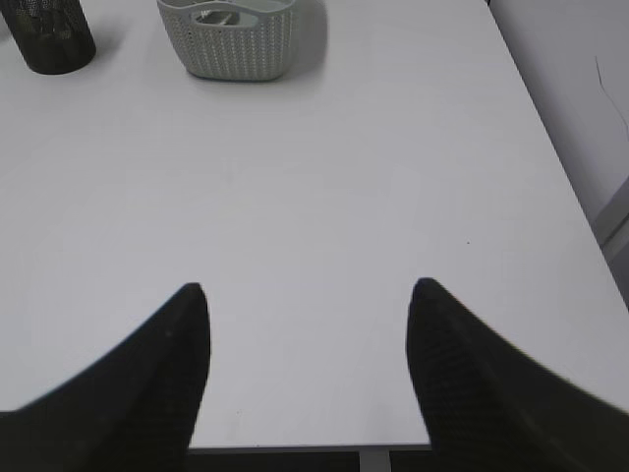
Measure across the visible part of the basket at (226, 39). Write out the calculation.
True span ≈ 12.7 cm
Edge pixels: (170, 40), (296, 40)
Apparent span = 296 - 170 = 126 px
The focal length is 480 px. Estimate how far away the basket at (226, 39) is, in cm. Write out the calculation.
Distance = focal length · true span / apparent span = 480 · 12.7 / 126 = 48.4 cm
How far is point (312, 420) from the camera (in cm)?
31.5
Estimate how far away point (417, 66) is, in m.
0.544
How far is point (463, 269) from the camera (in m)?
0.385
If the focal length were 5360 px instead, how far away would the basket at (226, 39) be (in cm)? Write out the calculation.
Distance = focal length · true span / apparent span = 5360 · 12.7 / 126 = 540.3 cm
